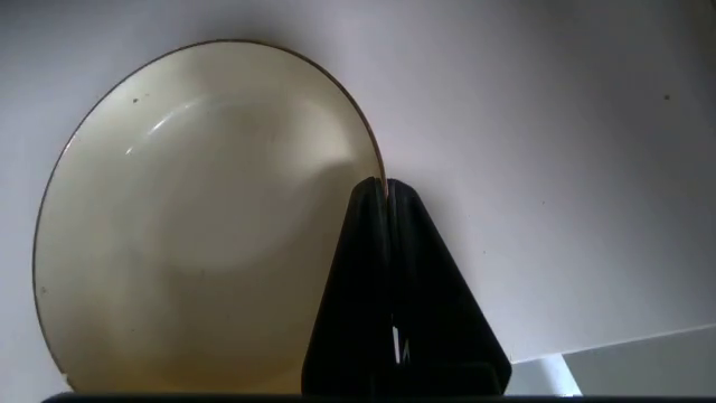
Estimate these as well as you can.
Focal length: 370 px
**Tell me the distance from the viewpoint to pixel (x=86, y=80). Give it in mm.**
221 millimeters

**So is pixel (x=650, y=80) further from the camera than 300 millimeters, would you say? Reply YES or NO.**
NO

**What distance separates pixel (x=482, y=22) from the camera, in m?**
0.183 meters

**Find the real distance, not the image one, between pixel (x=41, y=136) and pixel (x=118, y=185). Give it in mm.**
86 millimeters

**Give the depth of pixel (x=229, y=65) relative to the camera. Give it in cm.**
16.6 centimeters

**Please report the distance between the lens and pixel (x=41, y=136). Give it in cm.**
21.6 centimeters

